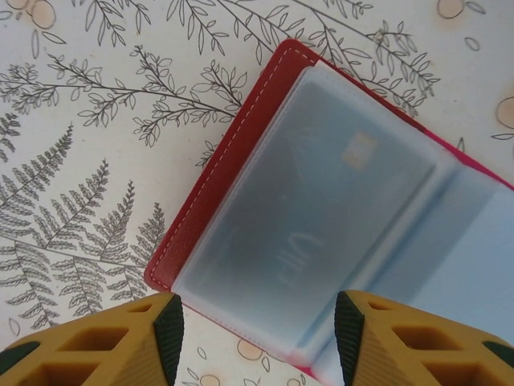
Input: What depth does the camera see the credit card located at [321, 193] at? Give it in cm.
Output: 11.1cm
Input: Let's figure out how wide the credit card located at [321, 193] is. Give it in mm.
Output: 56mm
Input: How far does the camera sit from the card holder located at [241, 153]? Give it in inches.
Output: 4.4in
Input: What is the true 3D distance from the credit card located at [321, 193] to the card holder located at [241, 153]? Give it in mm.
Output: 32mm
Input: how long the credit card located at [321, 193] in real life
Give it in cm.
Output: 9.8cm
